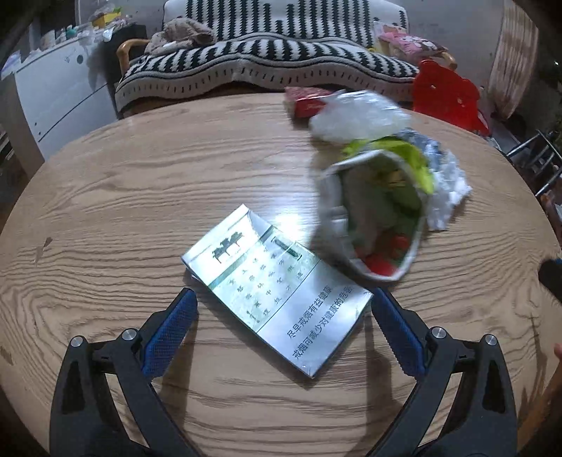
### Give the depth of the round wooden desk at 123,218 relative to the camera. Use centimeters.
Approximately 15.6 centimeters

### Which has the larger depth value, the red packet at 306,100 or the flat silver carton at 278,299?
The red packet

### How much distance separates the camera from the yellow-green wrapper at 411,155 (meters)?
Approximately 0.139 meters

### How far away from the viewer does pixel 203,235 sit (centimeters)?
Approximately 14.8 centimeters

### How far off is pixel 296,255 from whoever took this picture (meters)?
Approximately 0.123 meters

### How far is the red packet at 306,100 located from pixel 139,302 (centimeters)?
Approximately 26.2 centimeters

